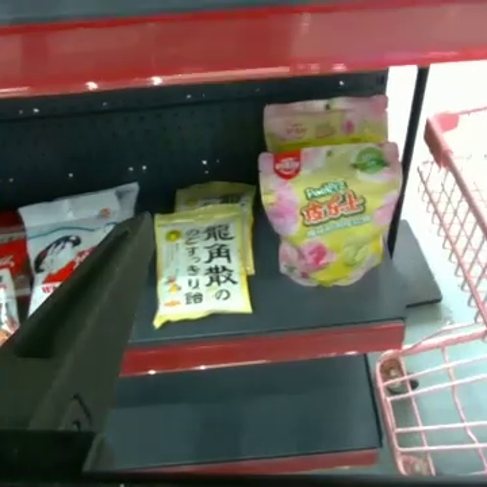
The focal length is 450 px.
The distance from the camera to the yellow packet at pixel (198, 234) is 0.666 m.
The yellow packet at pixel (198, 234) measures 0.120 m across.
